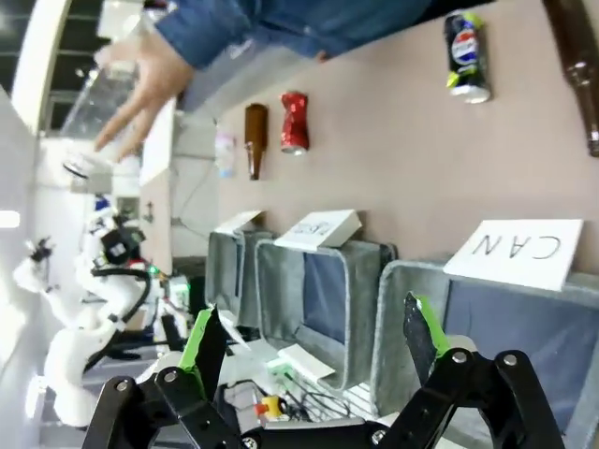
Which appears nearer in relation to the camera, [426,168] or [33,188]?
[426,168]

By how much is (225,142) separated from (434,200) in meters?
0.797

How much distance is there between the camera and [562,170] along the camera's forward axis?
0.953ft

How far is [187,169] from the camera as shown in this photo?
2.444 metres

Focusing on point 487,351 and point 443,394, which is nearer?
point 443,394

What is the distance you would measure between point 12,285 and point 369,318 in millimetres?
4254

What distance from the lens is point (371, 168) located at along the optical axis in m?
0.547

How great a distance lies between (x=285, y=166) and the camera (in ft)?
2.517

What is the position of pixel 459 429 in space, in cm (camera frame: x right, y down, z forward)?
(20.6, 25.7, 35.2)

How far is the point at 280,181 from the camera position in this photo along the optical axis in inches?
31.08

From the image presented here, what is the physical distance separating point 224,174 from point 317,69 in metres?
0.530

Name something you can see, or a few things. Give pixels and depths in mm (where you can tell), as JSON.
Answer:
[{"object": "CAN basket", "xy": [399, 310]}, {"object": "silvery can", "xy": [465, 56], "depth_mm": 339}]

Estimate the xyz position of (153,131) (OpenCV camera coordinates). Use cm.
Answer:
(-107.3, -72.9, 228.2)

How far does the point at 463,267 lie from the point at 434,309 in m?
0.135

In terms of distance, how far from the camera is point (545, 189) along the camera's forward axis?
311 millimetres

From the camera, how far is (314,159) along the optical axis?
0.676 metres

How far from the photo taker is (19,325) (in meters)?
2.925

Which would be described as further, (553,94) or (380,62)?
(380,62)
